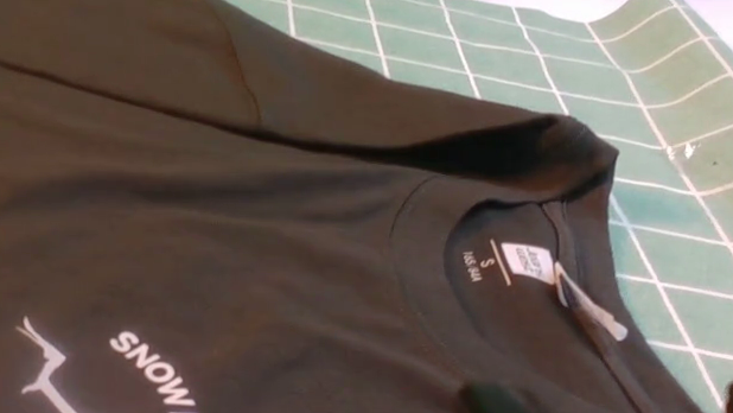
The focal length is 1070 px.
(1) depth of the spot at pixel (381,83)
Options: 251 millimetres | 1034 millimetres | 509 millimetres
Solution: 509 millimetres
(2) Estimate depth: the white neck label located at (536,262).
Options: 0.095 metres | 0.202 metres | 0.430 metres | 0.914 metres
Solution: 0.430 metres
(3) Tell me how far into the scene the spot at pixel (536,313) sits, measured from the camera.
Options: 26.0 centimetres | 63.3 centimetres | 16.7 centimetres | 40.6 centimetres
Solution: 40.6 centimetres
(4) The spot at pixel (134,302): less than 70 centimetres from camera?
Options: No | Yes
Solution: Yes
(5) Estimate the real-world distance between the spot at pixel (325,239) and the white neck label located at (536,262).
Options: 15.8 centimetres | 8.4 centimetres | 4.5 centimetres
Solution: 8.4 centimetres
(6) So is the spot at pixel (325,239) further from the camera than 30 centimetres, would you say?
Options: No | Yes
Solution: Yes
